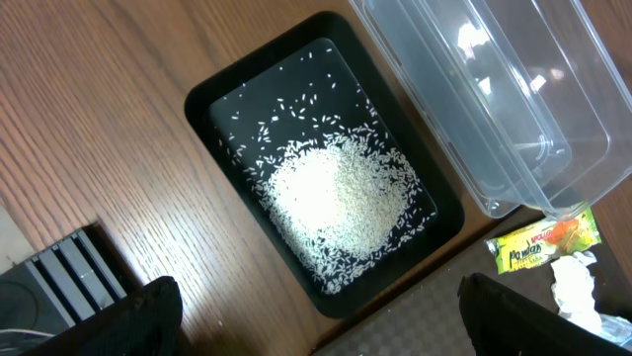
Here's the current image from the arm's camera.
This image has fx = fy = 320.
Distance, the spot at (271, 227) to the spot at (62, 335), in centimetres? 28.7 centimetres
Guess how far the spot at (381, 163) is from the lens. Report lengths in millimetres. 363 millimetres
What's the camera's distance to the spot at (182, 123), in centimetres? 33.3 centimetres
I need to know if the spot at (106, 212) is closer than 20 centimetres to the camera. no
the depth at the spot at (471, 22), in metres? 0.377 metres
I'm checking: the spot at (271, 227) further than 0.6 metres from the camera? no
